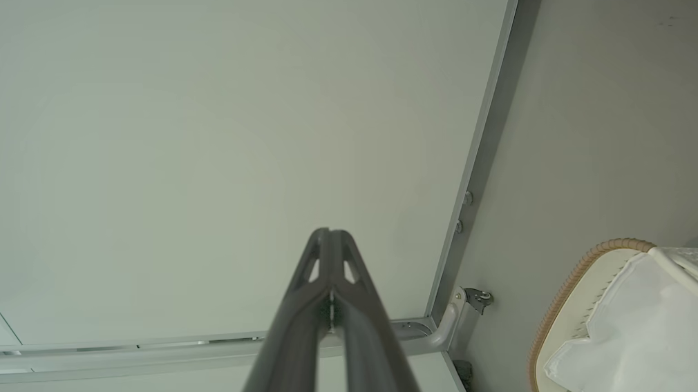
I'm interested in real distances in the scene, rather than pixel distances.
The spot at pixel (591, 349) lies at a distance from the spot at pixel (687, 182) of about 9.7 inches.
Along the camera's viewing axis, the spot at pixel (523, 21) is 26.7 inches out.
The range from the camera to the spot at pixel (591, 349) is 17.4 inches.
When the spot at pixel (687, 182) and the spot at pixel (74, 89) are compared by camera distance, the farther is the spot at pixel (74, 89).
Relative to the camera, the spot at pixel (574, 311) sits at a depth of 16.9 inches.
